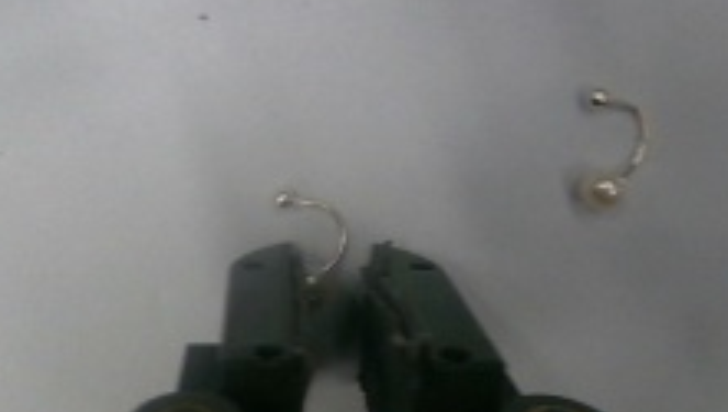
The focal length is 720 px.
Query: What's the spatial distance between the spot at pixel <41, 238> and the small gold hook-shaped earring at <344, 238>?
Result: 0.045m.
